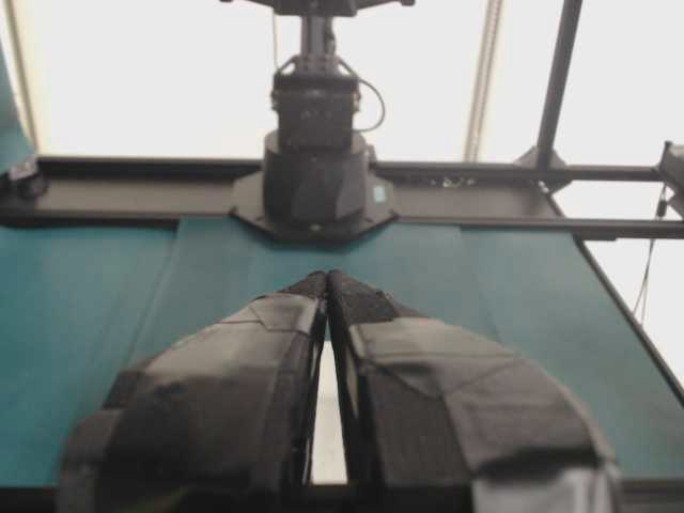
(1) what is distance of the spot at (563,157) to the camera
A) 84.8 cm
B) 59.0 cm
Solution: A) 84.8 cm
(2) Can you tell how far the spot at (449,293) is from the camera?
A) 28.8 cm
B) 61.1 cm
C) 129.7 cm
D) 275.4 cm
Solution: B) 61.1 cm
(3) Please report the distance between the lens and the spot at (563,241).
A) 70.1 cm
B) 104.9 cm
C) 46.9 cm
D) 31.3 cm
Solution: A) 70.1 cm
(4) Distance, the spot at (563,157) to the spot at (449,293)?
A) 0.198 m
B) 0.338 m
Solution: B) 0.338 m
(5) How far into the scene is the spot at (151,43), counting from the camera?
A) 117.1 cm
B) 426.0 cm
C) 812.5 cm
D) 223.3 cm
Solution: A) 117.1 cm
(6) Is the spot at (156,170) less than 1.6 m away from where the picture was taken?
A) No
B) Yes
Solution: B) Yes
